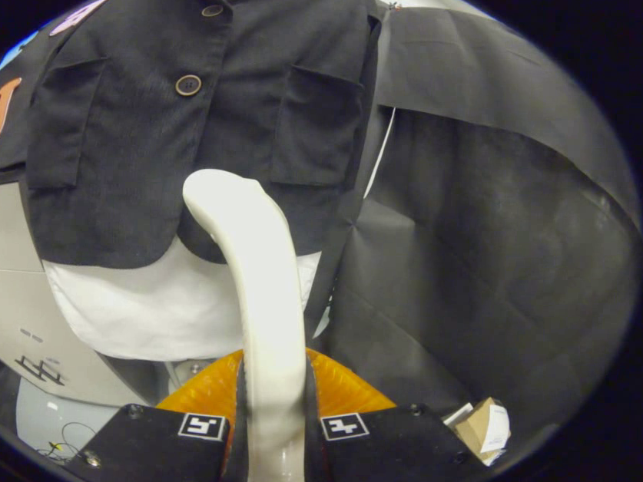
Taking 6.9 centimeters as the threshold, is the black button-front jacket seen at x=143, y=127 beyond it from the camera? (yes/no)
yes

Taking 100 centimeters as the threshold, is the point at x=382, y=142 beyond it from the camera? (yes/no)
no

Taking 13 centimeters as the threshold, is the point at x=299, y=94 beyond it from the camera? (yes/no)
yes

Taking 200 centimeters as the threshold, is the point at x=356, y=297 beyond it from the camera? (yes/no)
no

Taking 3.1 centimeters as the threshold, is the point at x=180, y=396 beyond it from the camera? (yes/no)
yes

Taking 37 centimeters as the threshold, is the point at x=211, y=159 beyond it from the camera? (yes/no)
no

